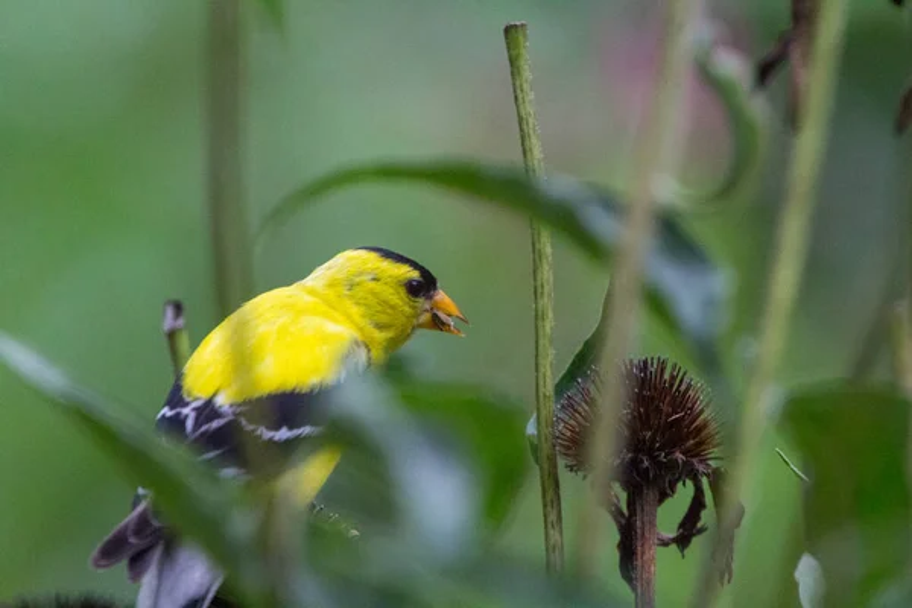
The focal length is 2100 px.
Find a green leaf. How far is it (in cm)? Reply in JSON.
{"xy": [567, 215], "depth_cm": 39.2}
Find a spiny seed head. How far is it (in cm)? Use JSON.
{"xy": [645, 426], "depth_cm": 52.3}
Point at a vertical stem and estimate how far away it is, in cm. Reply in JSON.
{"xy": [540, 301], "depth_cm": 43.6}
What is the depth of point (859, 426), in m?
0.41
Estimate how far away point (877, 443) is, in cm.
42.0
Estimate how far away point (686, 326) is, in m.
0.39
